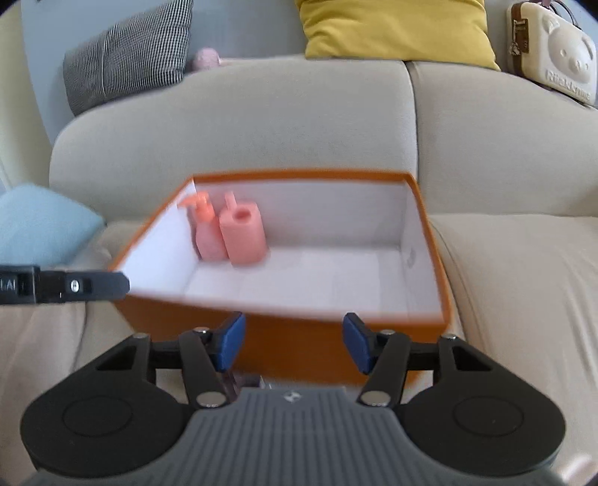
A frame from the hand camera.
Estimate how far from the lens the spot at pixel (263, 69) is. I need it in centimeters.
37.6
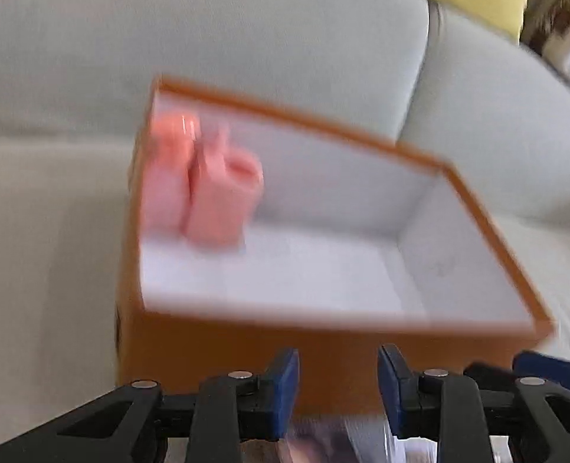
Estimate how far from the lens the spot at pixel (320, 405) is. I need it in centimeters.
24.5
